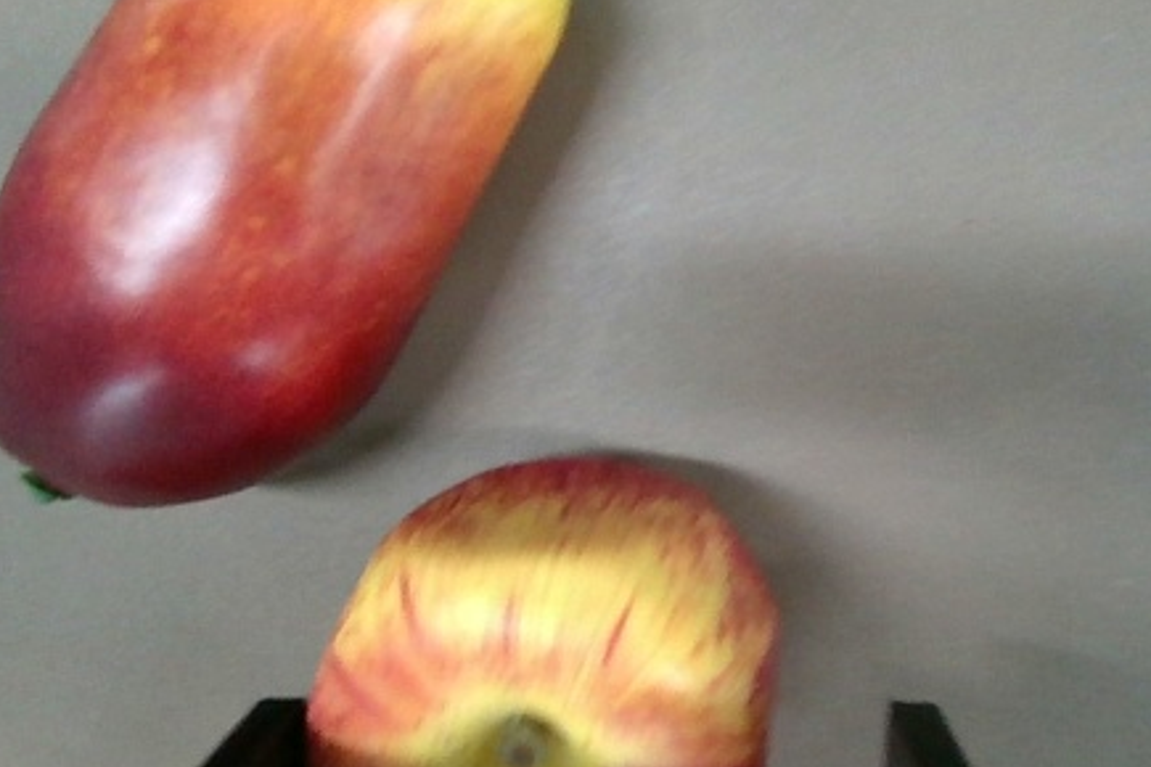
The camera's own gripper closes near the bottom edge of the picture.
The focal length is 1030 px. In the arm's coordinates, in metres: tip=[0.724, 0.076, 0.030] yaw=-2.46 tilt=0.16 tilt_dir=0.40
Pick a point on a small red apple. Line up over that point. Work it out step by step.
Small red apple: pixel (541, 715)
Spot straight below the gripper: (597, 763)
Offset right in the picture ~ 0.001 m
Offset up in the picture ~ 0.020 m
Picture right, in the arm's axes = (cos(yaw), sin(yaw)) = (cos(-2.46), sin(-2.46)) = (-0.777, -0.630)
Picture up, in the arm's axes = (-sin(yaw), cos(yaw)) = (0.630, -0.777)
Move = offset right * picture right + offset up * picture up = 0.001 * (-0.777, -0.630) + 0.020 * (0.630, -0.777) = (0.012, -0.016) m
Target = tip + move = (0.724, 0.076) + (0.012, -0.016) = (0.736, 0.060) m
Length of the move = sqrt(0.012**2 + (-0.016)**2) = 0.02000 m
Lined up before the move (within 0.02 m)? 0.02000 >= 0.02, so no
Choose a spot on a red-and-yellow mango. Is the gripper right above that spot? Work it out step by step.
Red-and-yellow mango: pixel (244, 183)
Spot straight below the gripper: (597, 763)
Offset right in the picture ~ -0.044 m
Offset up in the picture ~ 0.091 m
Picture right, in the arm's axes = (cos(yaw), sin(yaw)) = (cos(-2.46), sin(-2.46)) = (-0.777, -0.630)
Picture up, in the arm's axes = (-sin(yaw), cos(yaw)) = (0.630, -0.777)
Move = offset right * picture right + offset up * picture up = -0.044 * (-0.777, -0.630) + 0.091 * (0.630, -0.777) = (0.092, -0.043) m
Target = tip + move = (0.724, 0.076) + (0.092, -0.043) = (0.816, 0.033) m
Length of the move = sqrt(0.092**2 + (-0.043)**2) = 0.102 m
Lined up (within 0.02 m)? 0.102 >= 0.02, so no
